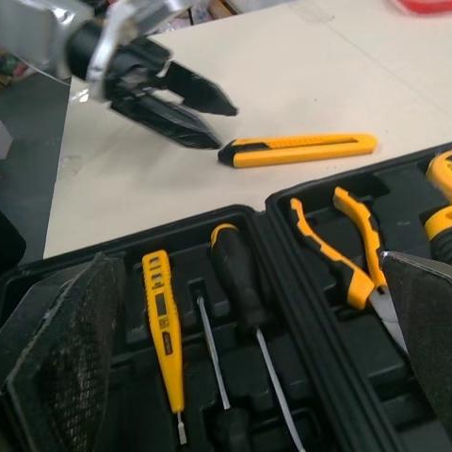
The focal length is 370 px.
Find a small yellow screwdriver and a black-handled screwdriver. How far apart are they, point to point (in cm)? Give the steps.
Small yellow screwdriver: pixel (164, 319), depth ≈ 21.9 cm
Black-handled screwdriver: pixel (234, 264), depth ≈ 23.3 cm
Difference across the image ≈ 5.3 cm
Depth difference = 23.3 − 21.9 = 1.4 cm
Total distance = √(difference across the image² + depth difference²) = √(5.3² + 1.4²) = 5.5 cm
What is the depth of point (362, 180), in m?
0.272
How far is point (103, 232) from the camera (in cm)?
30.9
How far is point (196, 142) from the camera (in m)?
0.293
